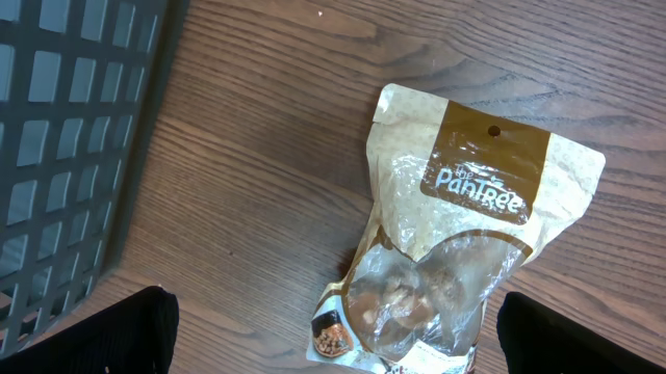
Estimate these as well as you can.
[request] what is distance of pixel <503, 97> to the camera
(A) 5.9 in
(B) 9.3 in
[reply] B
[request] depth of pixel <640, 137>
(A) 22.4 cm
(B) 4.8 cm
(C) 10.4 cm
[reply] A
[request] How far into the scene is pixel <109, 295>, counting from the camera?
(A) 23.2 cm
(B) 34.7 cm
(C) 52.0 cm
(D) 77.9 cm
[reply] B
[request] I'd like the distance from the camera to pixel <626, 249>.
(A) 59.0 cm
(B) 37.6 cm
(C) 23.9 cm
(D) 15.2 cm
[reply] C
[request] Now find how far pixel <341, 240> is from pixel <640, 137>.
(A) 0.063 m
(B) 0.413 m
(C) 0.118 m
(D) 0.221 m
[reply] D
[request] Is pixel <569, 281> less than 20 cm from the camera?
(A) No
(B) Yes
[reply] A
